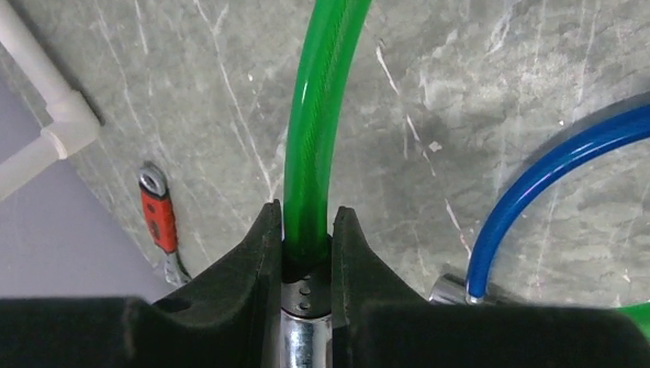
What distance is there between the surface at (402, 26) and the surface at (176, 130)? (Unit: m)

0.244 m

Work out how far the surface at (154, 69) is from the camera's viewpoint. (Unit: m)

0.362 m

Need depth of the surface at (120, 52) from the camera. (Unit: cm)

37.4 cm

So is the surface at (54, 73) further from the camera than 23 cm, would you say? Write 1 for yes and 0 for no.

1

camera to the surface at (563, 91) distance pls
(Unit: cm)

20.1 cm

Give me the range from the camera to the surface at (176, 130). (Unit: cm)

40.3 cm

